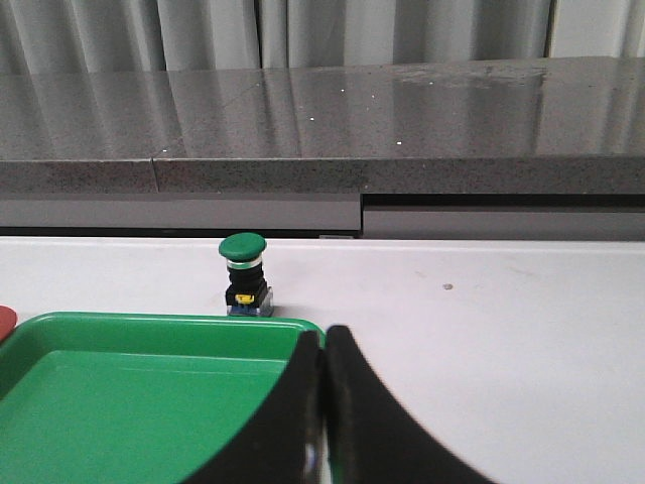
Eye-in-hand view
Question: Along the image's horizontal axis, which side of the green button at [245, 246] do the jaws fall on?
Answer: right

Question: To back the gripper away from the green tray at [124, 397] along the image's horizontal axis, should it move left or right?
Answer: right

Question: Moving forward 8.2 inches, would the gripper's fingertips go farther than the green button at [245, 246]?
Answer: no

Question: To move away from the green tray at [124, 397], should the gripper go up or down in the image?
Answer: up

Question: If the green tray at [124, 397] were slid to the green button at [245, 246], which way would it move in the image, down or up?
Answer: up

